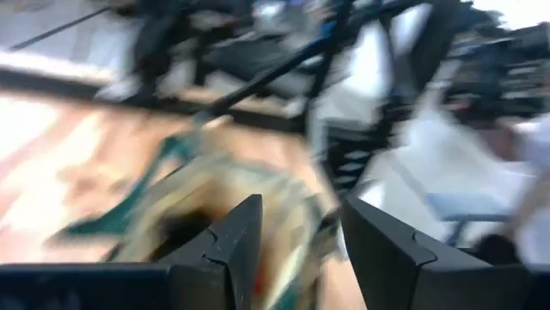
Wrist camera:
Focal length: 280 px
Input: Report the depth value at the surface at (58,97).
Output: I'd estimate 538 mm.
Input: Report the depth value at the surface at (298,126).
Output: I'd estimate 686 mm.
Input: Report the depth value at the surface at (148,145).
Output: I'd estimate 492 mm.
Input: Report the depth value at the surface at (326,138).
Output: I'd estimate 719 mm.
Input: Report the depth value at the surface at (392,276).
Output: I'd estimate 69 mm.
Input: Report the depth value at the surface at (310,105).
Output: I'd estimate 649 mm.
